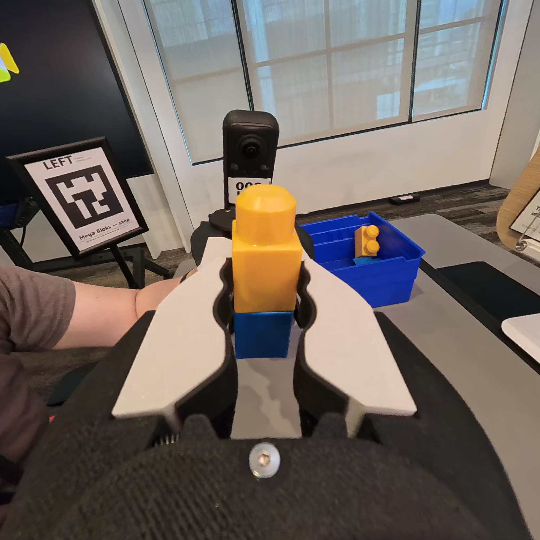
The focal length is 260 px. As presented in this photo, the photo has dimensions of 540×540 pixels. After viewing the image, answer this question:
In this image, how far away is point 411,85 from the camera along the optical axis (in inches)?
101.59

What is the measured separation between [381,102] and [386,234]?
276.0cm

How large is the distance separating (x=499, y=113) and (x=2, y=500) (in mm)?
3940

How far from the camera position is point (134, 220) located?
0.921m

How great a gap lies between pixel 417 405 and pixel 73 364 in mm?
2004

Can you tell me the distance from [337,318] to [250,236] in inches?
1.97

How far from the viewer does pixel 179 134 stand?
8.428 feet

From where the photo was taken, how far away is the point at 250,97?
99.55 inches

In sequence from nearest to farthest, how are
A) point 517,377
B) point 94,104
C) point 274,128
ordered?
point 274,128 → point 517,377 → point 94,104

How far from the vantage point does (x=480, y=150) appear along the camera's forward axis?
9.282ft

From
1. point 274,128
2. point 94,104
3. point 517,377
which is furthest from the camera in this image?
point 94,104

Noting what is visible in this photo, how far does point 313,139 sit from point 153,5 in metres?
1.702

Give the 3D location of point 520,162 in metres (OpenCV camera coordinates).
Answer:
(2.425, -1.042, 2.595)

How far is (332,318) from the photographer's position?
0.090m

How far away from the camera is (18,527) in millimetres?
44

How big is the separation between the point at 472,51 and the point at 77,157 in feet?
11.180

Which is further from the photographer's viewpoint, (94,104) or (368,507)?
(94,104)

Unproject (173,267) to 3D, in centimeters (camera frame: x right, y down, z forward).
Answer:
(-91.8, -2.3, 249.8)

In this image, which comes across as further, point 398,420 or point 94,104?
point 94,104

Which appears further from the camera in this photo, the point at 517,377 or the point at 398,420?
the point at 517,377

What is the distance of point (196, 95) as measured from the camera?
2501 millimetres

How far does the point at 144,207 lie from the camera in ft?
8.677

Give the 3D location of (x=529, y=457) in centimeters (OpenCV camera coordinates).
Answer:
(25.0, 18.2, 25.2)
